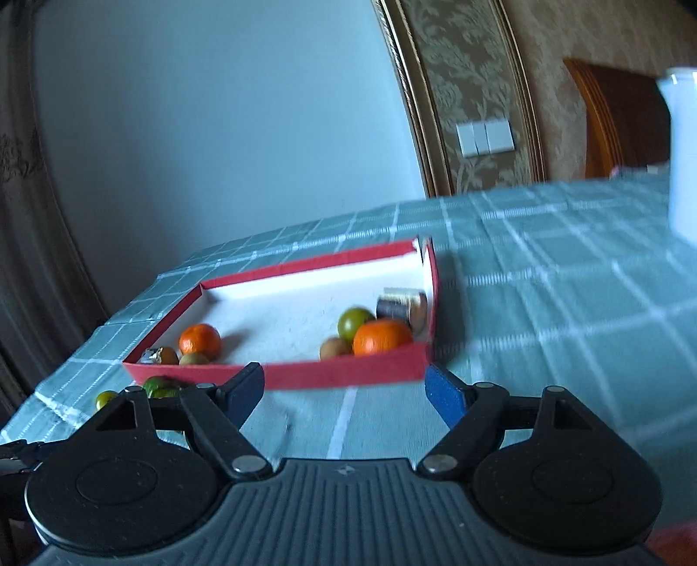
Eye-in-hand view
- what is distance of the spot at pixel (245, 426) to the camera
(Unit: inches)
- 8.8in
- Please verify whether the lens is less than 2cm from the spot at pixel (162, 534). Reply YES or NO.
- NO
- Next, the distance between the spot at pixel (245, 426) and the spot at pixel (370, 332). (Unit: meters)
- 0.118m
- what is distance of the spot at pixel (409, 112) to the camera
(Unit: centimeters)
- 74.7cm
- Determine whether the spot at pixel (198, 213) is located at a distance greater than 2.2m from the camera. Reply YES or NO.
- NO
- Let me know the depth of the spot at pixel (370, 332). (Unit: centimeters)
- 22.6cm
